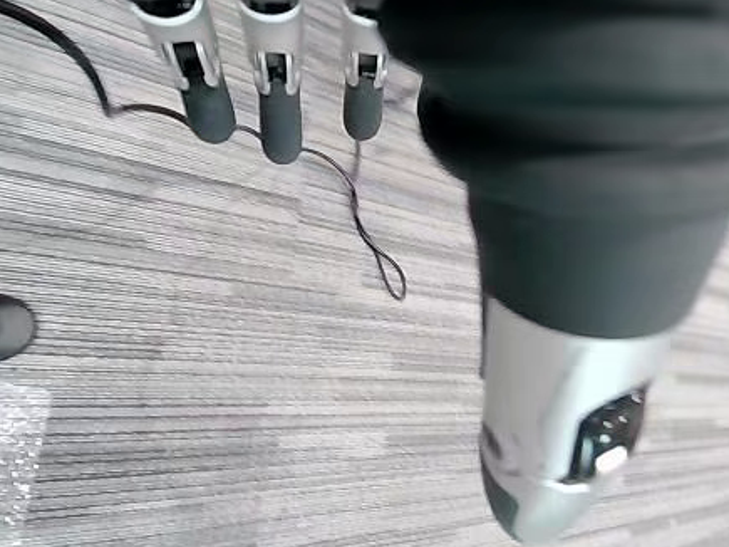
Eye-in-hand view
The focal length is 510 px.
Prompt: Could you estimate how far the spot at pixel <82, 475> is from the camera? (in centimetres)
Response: about 55.2 centimetres

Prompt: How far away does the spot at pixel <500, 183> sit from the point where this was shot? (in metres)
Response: about 0.062 metres

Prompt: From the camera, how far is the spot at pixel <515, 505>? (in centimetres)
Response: about 12.2 centimetres

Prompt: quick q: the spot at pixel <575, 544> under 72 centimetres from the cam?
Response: no

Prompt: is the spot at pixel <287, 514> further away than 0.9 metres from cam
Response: no

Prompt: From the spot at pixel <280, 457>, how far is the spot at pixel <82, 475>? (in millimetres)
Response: about 225 millimetres

